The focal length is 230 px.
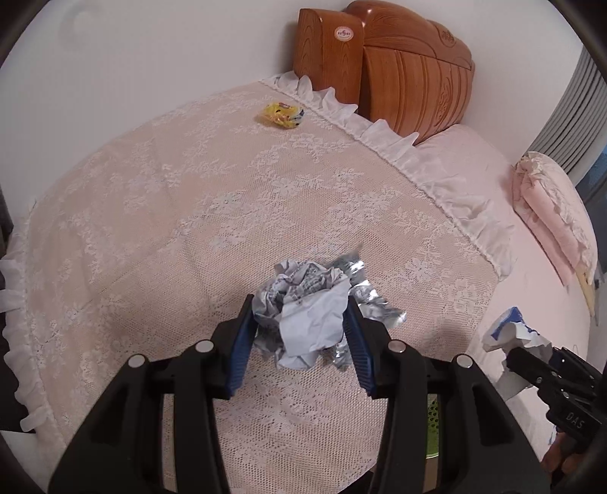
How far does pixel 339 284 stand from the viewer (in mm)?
105

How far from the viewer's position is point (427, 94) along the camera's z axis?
62.1 cm

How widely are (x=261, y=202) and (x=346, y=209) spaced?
0.311 ft

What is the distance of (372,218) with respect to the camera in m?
0.255

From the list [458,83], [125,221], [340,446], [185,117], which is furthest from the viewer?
[458,83]

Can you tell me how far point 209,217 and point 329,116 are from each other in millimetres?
275

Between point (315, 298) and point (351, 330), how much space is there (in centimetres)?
2.1

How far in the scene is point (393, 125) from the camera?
59.9 cm

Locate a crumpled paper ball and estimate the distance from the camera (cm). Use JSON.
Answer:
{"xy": [311, 315], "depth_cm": 9.6}

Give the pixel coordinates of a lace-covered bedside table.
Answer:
(190, 228)

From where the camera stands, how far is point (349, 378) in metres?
0.171

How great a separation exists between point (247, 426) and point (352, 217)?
0.229 m

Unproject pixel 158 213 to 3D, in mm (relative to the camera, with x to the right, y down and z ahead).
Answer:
(-164, -39, 234)

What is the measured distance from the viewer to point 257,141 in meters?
0.308

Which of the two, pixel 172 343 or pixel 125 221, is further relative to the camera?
pixel 125 221

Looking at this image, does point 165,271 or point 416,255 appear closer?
point 165,271

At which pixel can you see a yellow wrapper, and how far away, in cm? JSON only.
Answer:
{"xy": [283, 114], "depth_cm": 31.5}

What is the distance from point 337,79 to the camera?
16.16 inches

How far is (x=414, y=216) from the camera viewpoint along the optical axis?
26.4cm

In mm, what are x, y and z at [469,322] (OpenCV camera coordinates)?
(189, 82, 200)
